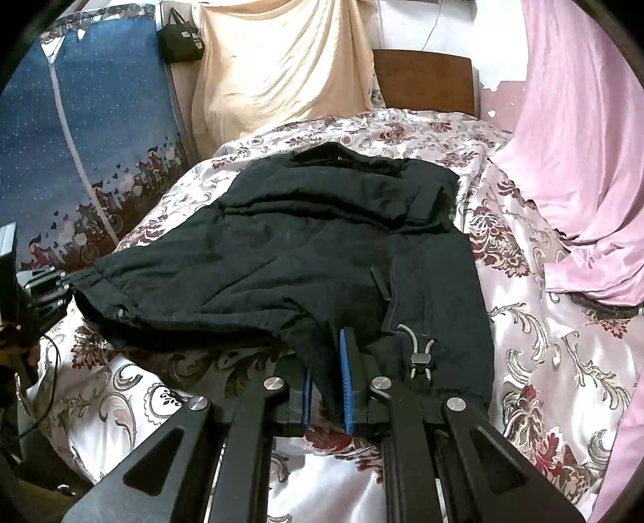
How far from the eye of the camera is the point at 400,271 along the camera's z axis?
26.2 cm

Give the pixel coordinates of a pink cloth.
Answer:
(583, 141)

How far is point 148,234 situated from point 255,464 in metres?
0.565

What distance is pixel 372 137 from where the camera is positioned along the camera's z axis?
80.7 cm

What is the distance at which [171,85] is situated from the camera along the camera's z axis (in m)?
0.968

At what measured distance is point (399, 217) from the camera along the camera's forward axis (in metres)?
0.370

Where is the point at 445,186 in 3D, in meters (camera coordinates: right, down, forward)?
(0.251, -0.179, 0.444)

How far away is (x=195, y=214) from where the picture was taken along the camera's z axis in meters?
0.448

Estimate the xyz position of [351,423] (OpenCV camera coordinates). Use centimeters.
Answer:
(0.9, 4.4, 6.4)

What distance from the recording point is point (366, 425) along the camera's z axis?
0.063 metres

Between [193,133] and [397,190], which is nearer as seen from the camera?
[397,190]

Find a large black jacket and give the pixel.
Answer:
(281, 250)

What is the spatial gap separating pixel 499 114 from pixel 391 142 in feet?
3.199

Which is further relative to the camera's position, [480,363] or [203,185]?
[203,185]

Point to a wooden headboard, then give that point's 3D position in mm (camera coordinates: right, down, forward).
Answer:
(423, 81), at (671, -1294, 1190)

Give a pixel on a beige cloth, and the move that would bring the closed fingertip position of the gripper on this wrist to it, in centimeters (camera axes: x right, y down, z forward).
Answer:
(281,68), offset (-25.0, -126.2, 95.8)

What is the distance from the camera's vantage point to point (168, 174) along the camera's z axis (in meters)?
1.062

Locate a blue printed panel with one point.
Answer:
(81,120)

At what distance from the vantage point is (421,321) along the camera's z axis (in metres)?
0.213

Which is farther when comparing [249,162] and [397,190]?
[249,162]

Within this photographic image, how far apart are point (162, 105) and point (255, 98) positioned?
0.548 metres

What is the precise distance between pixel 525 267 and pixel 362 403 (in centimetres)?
32.3
